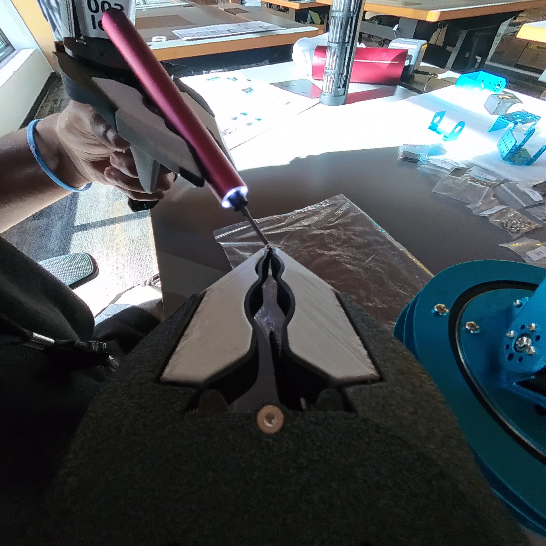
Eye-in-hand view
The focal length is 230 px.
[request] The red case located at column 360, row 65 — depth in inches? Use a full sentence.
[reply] The camera sees the red case located at column 360, row 65 at a depth of 20.1 inches.
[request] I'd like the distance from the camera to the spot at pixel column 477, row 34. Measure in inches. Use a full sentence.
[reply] Along the camera's viewing axis, the spot at pixel column 477, row 34 is 58.9 inches out.
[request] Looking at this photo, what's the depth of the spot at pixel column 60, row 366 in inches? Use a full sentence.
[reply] The scene depth at the spot at pixel column 60, row 366 is 7.3 inches.
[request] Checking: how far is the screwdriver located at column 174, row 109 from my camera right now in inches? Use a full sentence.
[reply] In this image, the depth of the screwdriver located at column 174, row 109 is roughly 5.8 inches.
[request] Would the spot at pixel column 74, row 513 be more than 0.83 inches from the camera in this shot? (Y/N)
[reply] Y
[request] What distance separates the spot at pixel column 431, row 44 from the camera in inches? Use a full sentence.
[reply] The spot at pixel column 431, row 44 is at a depth of 65.1 inches.
